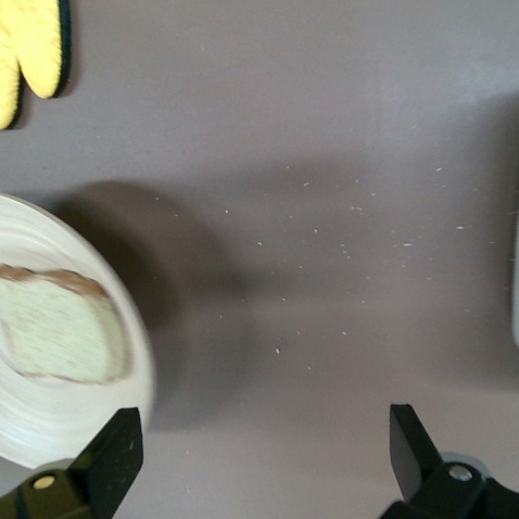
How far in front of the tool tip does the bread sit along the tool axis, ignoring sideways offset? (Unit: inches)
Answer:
9.3 inches
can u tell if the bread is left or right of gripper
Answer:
left
